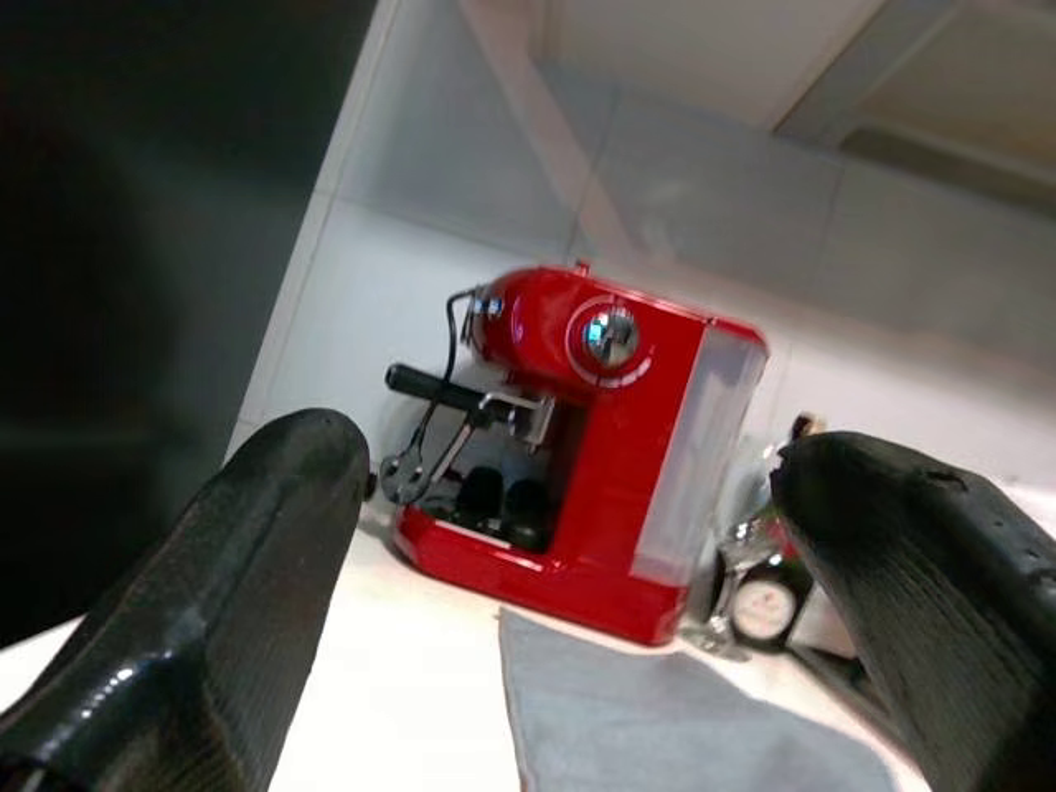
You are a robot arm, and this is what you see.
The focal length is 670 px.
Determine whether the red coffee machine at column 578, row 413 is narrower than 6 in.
no

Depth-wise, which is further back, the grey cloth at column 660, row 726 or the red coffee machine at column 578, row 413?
the red coffee machine

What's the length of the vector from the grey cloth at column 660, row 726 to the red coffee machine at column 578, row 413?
28.2 cm

